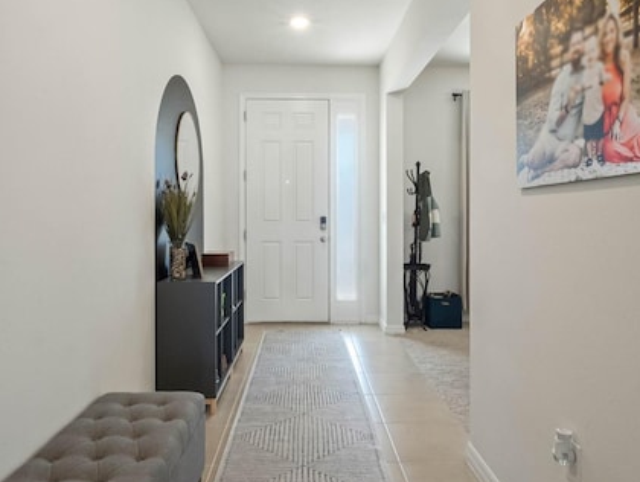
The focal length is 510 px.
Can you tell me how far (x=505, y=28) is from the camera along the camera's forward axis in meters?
1.91

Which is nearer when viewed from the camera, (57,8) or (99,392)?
(57,8)

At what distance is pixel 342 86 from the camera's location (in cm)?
537

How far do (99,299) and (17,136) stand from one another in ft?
2.81

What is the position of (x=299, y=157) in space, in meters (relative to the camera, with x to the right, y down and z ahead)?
(-0.22, -0.90, 5.39)

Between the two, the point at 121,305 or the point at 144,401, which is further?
the point at 121,305

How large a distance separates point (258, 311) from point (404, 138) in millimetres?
2470

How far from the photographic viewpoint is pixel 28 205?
1.57m

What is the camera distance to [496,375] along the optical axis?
209 centimetres

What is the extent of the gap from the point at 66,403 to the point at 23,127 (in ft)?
3.22

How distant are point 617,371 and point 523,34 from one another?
3.68ft

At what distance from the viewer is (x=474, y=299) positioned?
236 centimetres

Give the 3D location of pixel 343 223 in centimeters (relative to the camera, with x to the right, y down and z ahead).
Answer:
(25, -20, 547)

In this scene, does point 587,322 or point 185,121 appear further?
point 185,121

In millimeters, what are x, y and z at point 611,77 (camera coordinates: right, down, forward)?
(709, -399, 1217)

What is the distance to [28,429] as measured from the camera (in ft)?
5.24

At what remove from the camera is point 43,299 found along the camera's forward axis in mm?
1676

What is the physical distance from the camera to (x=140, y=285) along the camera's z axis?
105 inches

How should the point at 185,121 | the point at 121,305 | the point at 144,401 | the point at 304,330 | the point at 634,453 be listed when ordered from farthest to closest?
1. the point at 304,330
2. the point at 185,121
3. the point at 121,305
4. the point at 144,401
5. the point at 634,453

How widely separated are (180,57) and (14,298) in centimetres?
246

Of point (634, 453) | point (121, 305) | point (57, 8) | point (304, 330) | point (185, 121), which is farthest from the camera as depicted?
point (304, 330)

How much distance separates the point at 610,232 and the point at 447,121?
448cm

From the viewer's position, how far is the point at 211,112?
466 centimetres
